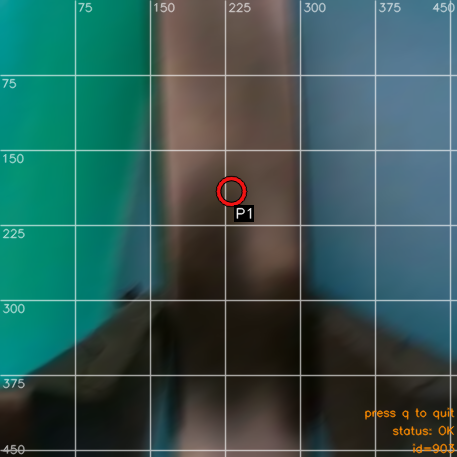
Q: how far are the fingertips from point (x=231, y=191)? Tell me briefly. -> Looks like 34 mm.
